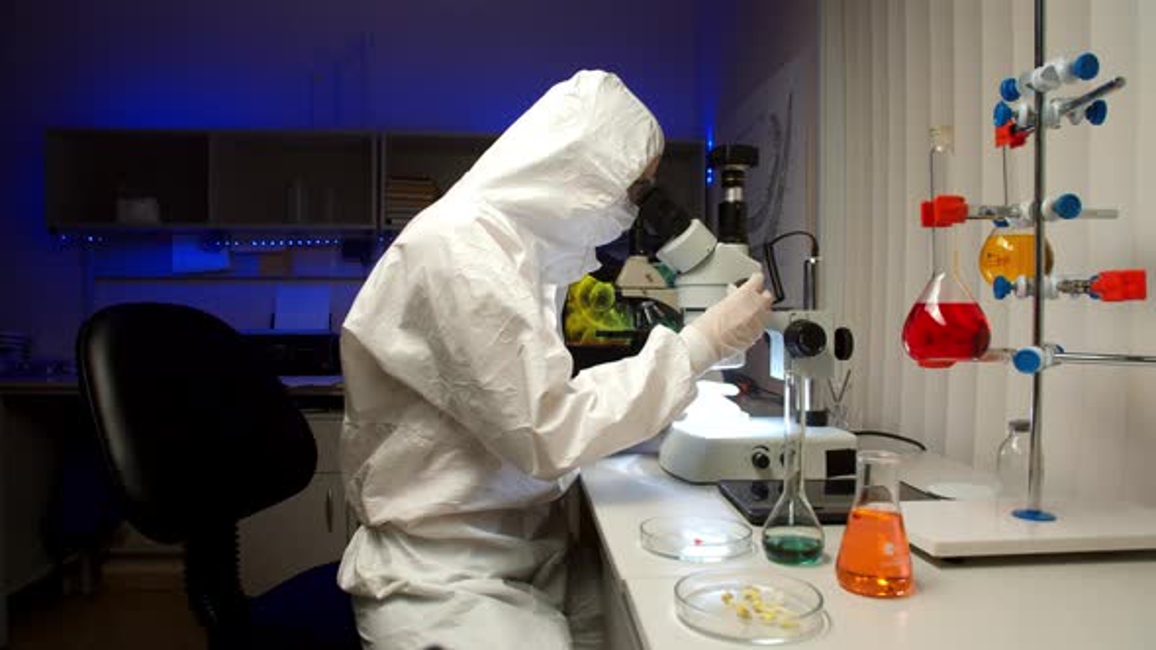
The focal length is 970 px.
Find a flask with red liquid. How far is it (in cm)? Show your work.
Pixel: (943, 294)
Edges: (933, 130), (947, 367)
Size in pixels = sqrt((947 - 933)**2 + (367 - 130)**2) = 237 px
True size ~ 21.6 cm
Distance from the camera = focal length * true size / size in pixels = 970 * 21.6 / 237 = 88.4 cm
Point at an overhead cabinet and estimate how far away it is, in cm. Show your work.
Pixel: (275, 177)
Edges: (46, 183), (704, 171)
Size in pixels = sqrt((704 - 46)**2 + (183 - 171)**2) = 658 px
True size ~ 170.1 cm
Distance from the camera = focal length * true size / size in pixels = 970 * 170.1 / 658 = 250.8 cm
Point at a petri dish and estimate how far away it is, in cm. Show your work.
Pixel: (751, 605)
Edges: (674, 596), (825, 615)
Size in pixels = sqrt((825 - 674)**2 + (615 - 596)**2) = 152 px
True size ~ 11.1 cm
Distance from the camera = focal length * true size / size in pixels = 970 * 11.1 / 152 = 70.8 cm
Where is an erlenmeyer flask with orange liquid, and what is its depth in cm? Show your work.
Pixel: (876, 531)
Edges: (874, 596), (876, 451)
Size in pixels = sqrt((876 - 874)**2 + (596 - 451)**2) = 145 px
True size ~ 11.1 cm
Distance from the camera = focal length * true size / size in pixels = 970 * 11.1 / 145 = 74.3 cm
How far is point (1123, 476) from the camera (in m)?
0.989
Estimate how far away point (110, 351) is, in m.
0.887
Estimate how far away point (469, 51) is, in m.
2.637
